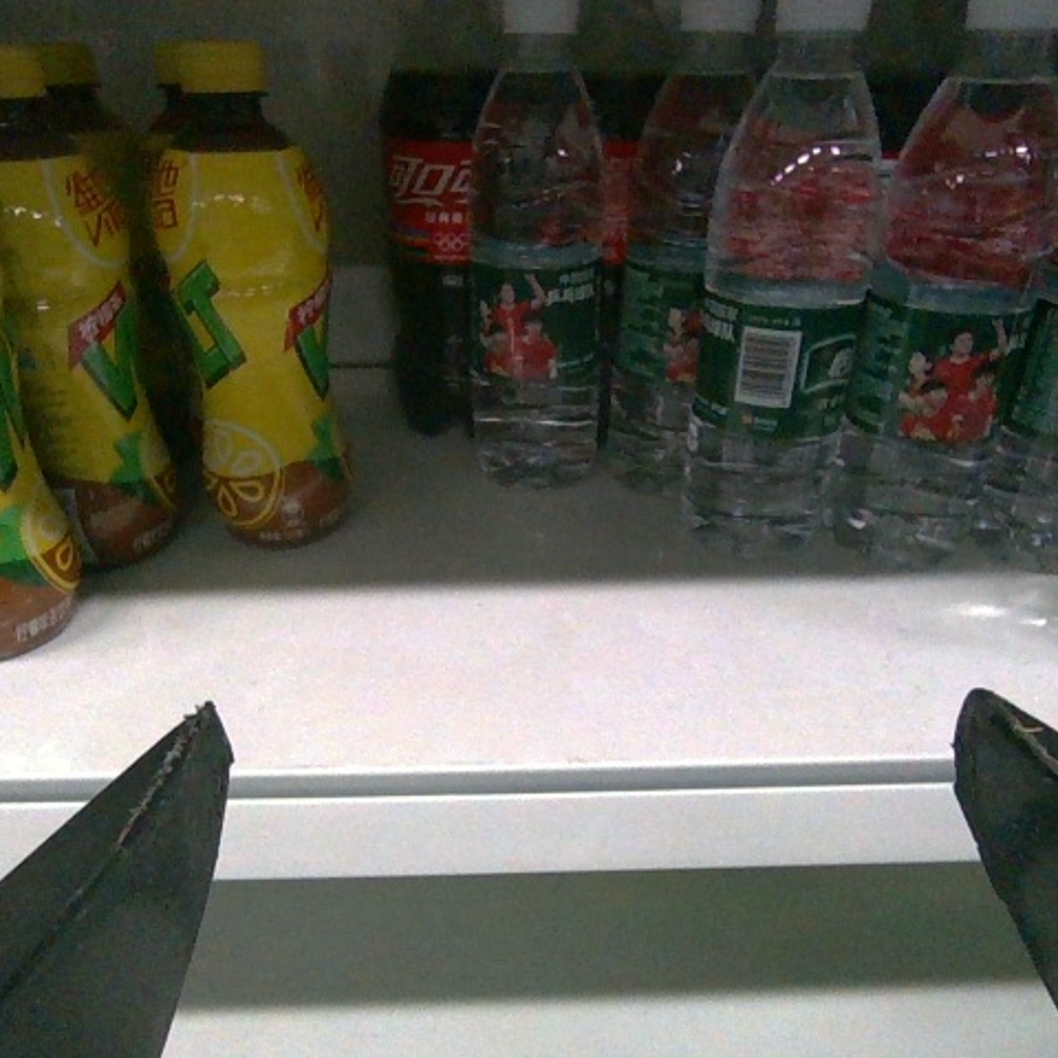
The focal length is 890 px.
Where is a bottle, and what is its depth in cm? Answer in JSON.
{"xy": [799, 181], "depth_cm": 32.2}
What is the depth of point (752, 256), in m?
0.338
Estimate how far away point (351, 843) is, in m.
0.286
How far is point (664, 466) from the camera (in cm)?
44.5
